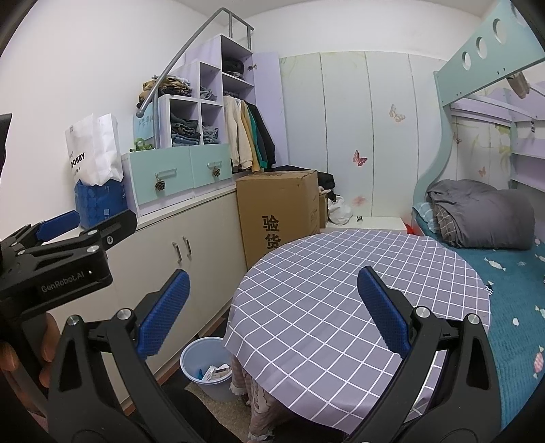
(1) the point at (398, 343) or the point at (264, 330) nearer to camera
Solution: The point at (398, 343)
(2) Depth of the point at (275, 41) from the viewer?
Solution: Around 5.0 ft
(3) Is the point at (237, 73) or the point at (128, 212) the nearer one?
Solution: The point at (128, 212)
